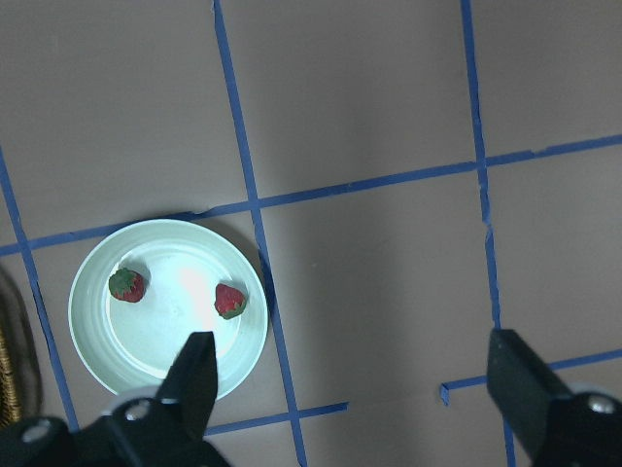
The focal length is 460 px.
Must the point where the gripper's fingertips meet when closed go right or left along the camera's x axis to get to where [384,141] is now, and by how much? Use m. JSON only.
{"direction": "right", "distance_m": 0.055}

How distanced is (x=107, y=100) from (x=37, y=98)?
0.067 metres

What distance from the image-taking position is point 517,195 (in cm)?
47.7

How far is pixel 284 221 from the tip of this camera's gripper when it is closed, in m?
0.318

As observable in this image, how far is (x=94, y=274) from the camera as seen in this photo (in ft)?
1.497

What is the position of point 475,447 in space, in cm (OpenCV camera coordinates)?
(18.1, 24.8, 52.3)

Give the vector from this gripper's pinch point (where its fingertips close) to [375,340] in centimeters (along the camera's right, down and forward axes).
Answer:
(5.0, 7.9, 33.7)

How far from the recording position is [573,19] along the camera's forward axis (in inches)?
17.76

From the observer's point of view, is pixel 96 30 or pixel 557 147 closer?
pixel 96 30

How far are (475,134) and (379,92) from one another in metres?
0.108

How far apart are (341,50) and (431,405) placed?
393mm

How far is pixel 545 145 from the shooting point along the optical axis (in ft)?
1.544

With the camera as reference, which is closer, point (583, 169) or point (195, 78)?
point (195, 78)

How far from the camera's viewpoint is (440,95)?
1.499 ft

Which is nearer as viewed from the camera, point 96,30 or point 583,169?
point 96,30

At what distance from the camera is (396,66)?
45.0 cm

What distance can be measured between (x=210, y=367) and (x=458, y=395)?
1.456ft

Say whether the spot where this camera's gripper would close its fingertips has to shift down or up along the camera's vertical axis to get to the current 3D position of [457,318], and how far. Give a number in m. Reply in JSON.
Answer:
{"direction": "down", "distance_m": 0.056}

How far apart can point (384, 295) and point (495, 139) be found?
19.8 centimetres

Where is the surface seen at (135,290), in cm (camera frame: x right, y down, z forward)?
(-18.2, 5.8, 45.1)

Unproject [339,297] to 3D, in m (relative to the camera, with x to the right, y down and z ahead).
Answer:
(0.022, 0.070, 0.486)

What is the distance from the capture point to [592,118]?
0.468 metres

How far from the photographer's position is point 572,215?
48.4 cm

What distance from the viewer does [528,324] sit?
50.2 cm

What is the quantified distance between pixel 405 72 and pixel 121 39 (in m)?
0.276
